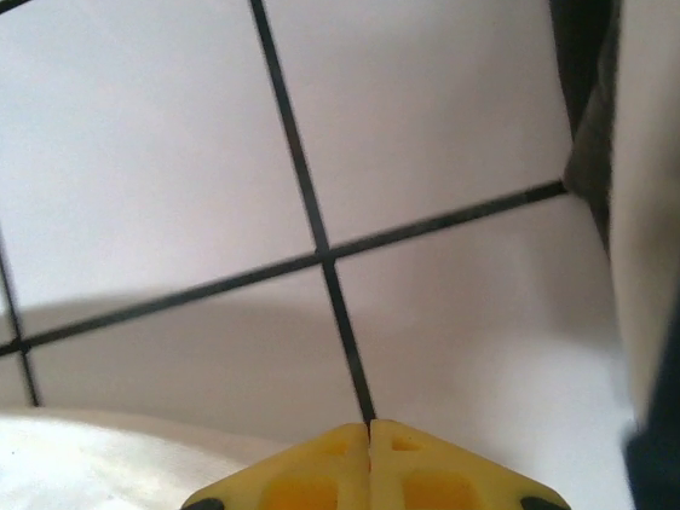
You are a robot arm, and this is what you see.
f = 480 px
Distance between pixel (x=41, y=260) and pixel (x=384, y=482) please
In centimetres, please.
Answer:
12.8 centimetres
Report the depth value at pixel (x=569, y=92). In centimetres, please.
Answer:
10.9 centimetres
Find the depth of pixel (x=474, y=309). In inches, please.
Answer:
4.5 inches
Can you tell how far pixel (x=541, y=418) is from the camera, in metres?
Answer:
0.111 metres
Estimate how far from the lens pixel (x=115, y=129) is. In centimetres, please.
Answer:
14.0 centimetres
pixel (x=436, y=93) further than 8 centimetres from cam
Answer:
yes
